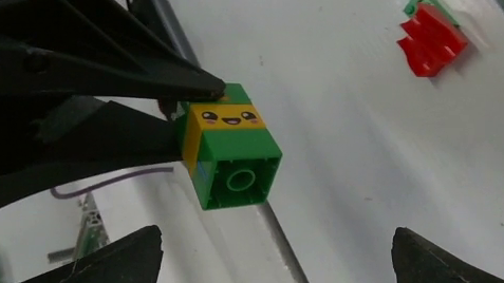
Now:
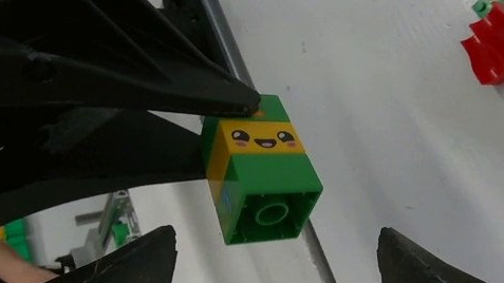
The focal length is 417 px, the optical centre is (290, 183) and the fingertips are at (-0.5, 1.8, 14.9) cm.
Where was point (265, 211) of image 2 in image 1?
[234, 177]
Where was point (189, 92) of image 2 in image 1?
[164, 80]
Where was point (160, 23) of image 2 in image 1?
[135, 25]
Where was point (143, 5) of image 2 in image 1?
[119, 10]
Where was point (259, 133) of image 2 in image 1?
[225, 113]
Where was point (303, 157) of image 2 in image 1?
[265, 131]
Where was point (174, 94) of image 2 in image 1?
[152, 82]
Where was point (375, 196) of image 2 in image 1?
[336, 193]
